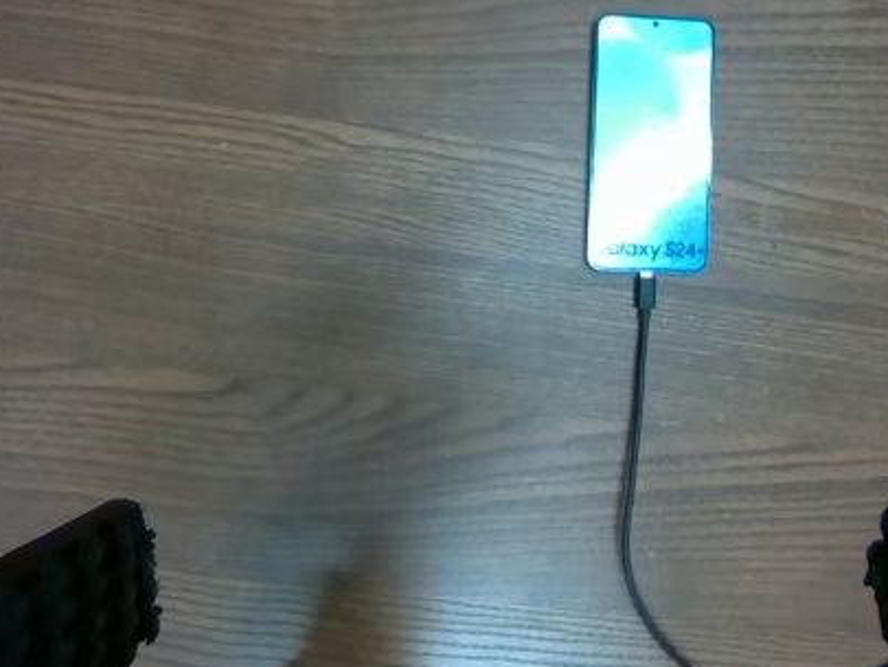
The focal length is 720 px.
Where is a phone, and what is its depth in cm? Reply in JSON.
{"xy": [652, 66], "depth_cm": 43.8}
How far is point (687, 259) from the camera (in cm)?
44.1
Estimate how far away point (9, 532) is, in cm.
42.2
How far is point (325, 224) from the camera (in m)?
0.43
